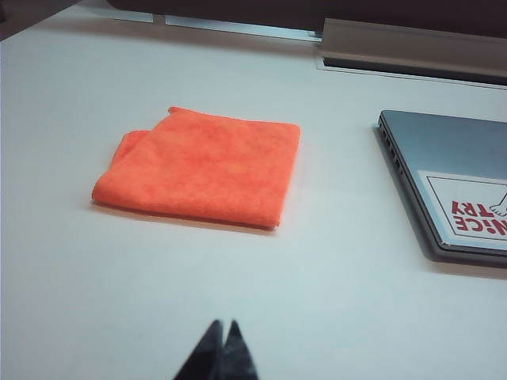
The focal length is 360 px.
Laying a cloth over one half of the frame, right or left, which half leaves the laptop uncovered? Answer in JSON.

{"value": "left"}

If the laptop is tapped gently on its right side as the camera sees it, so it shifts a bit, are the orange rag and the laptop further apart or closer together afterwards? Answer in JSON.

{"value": "closer together"}

